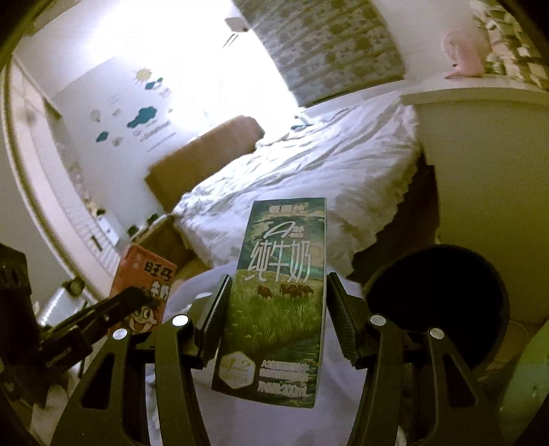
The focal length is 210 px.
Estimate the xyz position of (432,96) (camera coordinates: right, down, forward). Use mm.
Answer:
(310, -263, 271)

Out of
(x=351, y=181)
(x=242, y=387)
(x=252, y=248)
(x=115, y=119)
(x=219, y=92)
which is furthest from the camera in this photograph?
(x=219, y=92)

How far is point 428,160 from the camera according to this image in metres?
0.390

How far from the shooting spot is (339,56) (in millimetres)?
1249

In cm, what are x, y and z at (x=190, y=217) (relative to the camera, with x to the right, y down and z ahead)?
(-71.3, -10.1, 167.0)

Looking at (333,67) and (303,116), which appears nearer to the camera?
(333,67)

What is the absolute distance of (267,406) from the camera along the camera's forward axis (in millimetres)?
201

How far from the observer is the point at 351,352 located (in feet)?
0.222

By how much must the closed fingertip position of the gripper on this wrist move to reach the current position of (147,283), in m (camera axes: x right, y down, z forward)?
(-0.119, 0.013, 0.037)

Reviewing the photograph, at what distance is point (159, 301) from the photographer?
0.168m

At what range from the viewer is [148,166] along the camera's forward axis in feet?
6.816

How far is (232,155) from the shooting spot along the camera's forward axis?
8.178 feet

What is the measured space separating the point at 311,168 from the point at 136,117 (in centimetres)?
222.5

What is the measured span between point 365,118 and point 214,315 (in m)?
1.495

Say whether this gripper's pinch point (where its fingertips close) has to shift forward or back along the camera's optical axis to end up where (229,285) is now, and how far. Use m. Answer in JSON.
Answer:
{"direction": "back", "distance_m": 0.021}

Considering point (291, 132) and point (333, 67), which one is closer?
point (333, 67)

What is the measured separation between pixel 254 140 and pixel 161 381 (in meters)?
2.847

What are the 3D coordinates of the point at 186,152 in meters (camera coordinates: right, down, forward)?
(-1.043, -0.889, 2.202)

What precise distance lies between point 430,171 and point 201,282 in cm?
137.4

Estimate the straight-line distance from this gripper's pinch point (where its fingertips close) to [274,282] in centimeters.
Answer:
2.7

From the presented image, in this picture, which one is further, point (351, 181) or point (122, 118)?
point (122, 118)

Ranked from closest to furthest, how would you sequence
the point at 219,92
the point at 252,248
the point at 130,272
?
1. the point at 252,248
2. the point at 130,272
3. the point at 219,92

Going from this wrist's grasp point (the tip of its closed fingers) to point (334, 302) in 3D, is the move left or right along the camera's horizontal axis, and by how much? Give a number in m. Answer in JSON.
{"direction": "right", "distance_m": 0.027}

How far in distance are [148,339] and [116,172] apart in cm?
261.9

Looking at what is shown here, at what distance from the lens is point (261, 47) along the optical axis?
5.362 ft

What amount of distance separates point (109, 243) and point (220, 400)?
5.608ft

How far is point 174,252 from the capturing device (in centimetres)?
198.6
